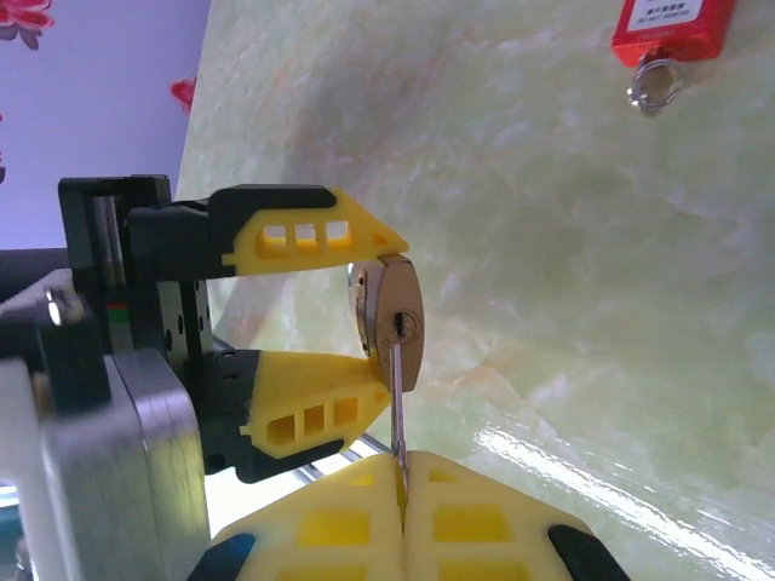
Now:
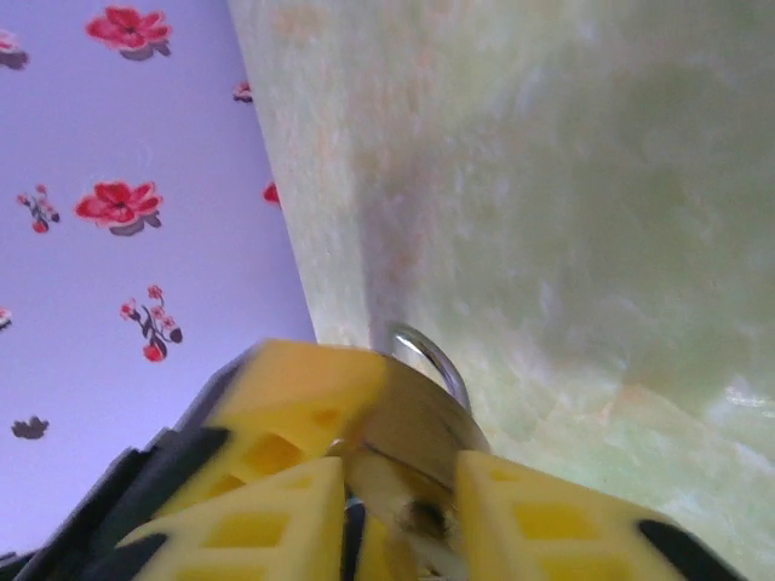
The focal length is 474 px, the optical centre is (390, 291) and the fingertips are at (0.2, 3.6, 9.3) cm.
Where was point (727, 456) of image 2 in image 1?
[530, 426]
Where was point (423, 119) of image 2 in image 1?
[408, 108]
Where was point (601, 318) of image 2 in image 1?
[485, 314]
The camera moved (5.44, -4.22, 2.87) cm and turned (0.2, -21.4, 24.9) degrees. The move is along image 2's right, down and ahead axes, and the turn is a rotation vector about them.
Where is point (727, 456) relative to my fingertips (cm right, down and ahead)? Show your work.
In image 1: (530, 426)
Lens distortion: small
Without the rotation = (530, 426) rotated by (-0.2, 21.4, -24.9) degrees = (814, 327)
Parallax in y = 327 − 456 = -129 px
Pixels from centre = 327 − 291 = 36 px
Depth = (focal length × move down − pixels from centre × move ahead) / parallax = (474 × (-4.22) − 36 × 2.87) / (-129) = (-2000.28 − 103.32) / (-129) = -2103.6 / (-129) = 16.3 cm
Right of the camera ≈ 11.8 cm
Down from the camera ≈ 5.8 cm
Offset = (right, down, depth) − fingertips = (11.8, 5.8, 16.3) − (0.2, 3.6, 9.3) = (11.6, 2.2, 7.0) cm
Between the fingers? no
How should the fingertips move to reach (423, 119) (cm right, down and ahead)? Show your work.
In image 1: (408, 108)
Lens distortion: small
Without the rotation = (408, 108) rotated by (-0.2, 21.4, -24.9) degrees = (503, 71)
Parallax in x = 503 − 423 = 80 px
Pixels from centre = 503 − 390 = 113 px
Depth = (focal length × move right − pixels from centre × move ahead) / parallax = (474 × 5.44 − 113 × 2.87) / 80 = (2578.56 − 324.31) / 80 = 2254.25 / 80 = 28.2 cm
Right of the camera = (x − centre x) × depth / focal length = (423 − 390) × 28.2 / 474 = 2.0 cm
Down from the camera = (y − centre y) × depth / focal length = (119 − 291) × 28.2 / 474 = -10.2 cm
Offset = (right, down, depth) − fingertips = (2.0, -10.2, 28.2) − (0.2, 3.6, 9.3) = (1.8, -13.8, 18.9) cm
Between the fingers? no
